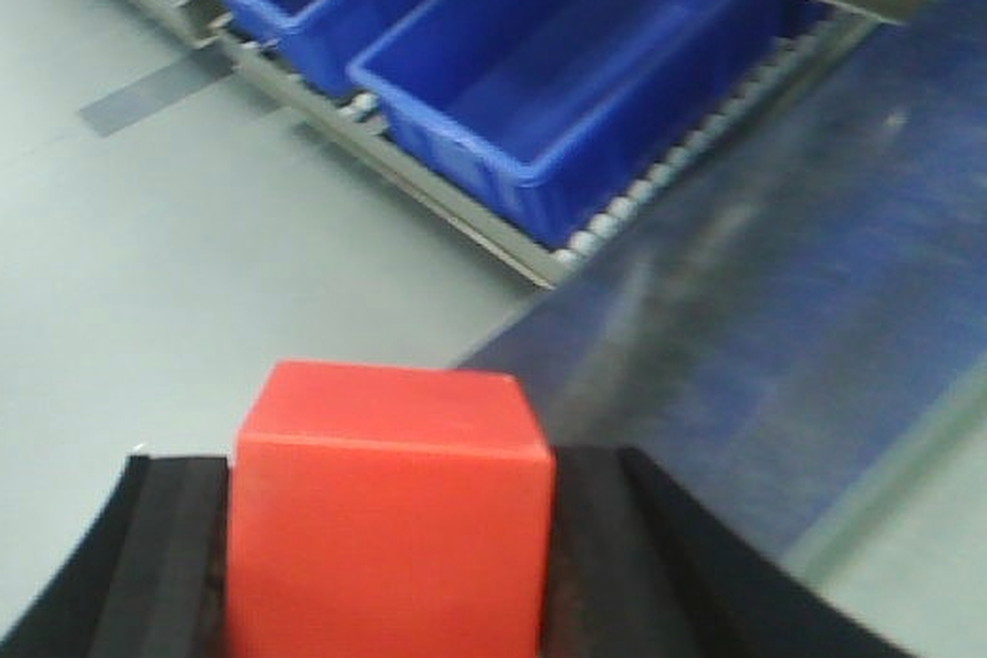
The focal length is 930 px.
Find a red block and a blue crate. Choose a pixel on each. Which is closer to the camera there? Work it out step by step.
Red block: pixel (392, 490), depth ≈ 10.5 cm
Blue crate: pixel (539, 84), depth ≈ 121.1 cm
Comparison: 10.5 < 121.1
Closer to the camera: red block
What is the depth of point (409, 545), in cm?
10.6
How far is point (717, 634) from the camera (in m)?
0.082
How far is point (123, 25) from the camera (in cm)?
187.6
